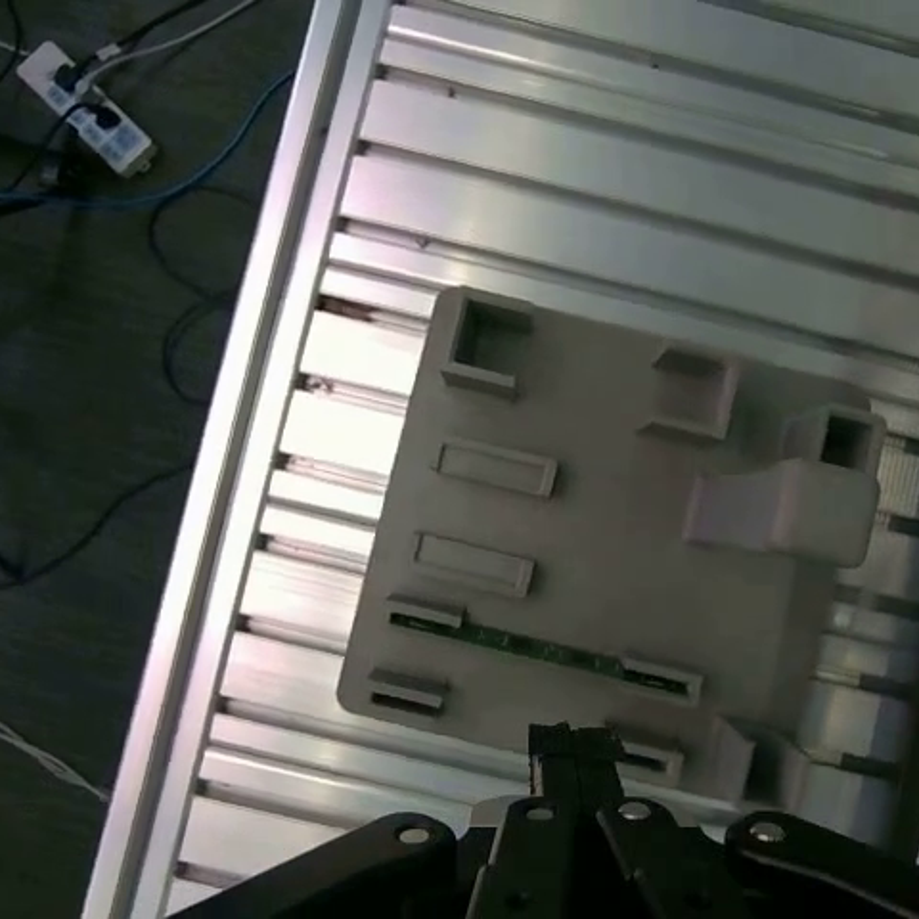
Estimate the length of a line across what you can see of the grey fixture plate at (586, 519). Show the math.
Actual size ~ 22.0 cm
Edge pixels: (387, 493), (832, 607)
Size in pixels = sqrt((832 - 387)**2 + (607 - 493)**2) = 459 px
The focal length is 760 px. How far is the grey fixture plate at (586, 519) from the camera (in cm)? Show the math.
Distance = focal length * actual size / size in pixels = 760 * 22.0 / 459 = 36.4 cm
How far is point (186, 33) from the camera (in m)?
1.22
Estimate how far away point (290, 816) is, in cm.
36.1
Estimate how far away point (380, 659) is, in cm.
35.4
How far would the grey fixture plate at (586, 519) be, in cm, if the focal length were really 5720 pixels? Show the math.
Distance = focal length * actual size / size in pixels = 5720 * 22.0 / 459 = 274.2 cm
